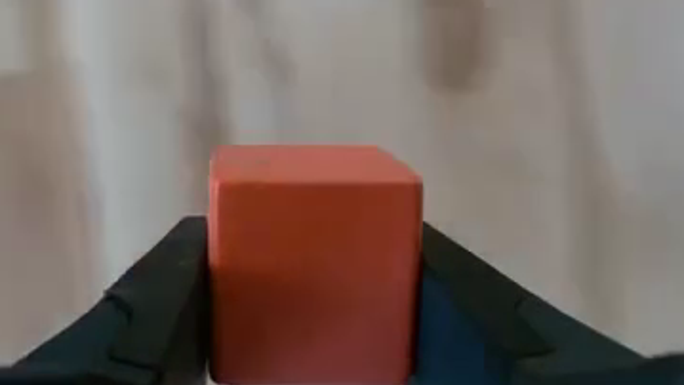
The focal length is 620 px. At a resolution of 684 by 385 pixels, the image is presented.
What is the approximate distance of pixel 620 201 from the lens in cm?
17.5

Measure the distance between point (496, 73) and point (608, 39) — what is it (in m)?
0.029

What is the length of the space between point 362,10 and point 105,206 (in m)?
0.092

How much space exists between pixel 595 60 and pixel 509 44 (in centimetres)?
2.2

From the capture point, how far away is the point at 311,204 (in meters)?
0.083

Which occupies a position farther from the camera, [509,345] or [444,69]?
[444,69]

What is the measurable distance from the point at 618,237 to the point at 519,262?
0.085 feet

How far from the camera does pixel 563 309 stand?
7.05 inches

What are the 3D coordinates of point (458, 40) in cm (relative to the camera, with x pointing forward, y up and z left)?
(16.8, 4.1, -3.0)

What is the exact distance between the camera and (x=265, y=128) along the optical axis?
171 millimetres

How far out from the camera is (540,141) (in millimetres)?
172

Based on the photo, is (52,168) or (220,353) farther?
(52,168)

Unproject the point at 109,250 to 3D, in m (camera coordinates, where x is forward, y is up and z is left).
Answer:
(0.176, -0.017, 0.069)

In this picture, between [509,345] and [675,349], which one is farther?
[675,349]

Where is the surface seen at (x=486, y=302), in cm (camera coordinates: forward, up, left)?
(7.9, -1.3, -1.7)

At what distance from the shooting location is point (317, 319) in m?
0.086

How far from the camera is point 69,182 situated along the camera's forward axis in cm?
17.3

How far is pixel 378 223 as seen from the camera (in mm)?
84

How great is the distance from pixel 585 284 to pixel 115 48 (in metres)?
0.145

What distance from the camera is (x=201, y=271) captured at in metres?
0.085

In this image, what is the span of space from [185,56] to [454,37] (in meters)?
0.073
